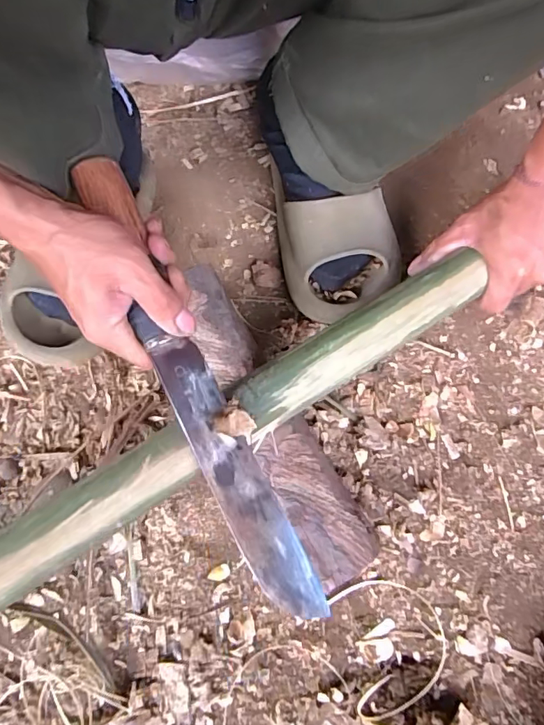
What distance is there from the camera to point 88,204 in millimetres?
342

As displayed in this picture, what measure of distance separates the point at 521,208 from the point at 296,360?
20.5cm

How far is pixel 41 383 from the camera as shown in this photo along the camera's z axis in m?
0.449

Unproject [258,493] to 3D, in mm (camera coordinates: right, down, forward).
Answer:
(-9, 90, 341)

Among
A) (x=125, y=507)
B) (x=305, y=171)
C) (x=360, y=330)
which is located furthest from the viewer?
(x=305, y=171)

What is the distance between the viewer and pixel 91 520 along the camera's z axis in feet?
1.076

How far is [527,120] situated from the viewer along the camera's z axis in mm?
538

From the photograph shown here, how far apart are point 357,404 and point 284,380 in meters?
0.112

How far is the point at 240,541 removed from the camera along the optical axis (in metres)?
0.330

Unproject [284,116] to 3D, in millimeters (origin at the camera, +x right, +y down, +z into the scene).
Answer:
(11, -202, 411)

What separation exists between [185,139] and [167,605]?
467mm

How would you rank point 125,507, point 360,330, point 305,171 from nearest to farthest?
1. point 125,507
2. point 360,330
3. point 305,171

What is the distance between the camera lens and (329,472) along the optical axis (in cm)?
38.8

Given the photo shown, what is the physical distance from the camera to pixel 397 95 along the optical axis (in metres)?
0.307

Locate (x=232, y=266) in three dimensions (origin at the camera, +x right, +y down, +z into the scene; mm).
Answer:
(-39, -95, 493)

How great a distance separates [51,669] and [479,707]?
1.062 feet

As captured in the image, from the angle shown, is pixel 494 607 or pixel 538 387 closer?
pixel 494 607

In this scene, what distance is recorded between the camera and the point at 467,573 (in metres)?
0.404

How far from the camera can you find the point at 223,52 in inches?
20.32

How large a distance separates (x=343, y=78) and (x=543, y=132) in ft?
0.490

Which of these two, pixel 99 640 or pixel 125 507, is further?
pixel 99 640

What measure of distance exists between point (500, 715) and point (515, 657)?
0.042m

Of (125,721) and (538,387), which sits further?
(538,387)
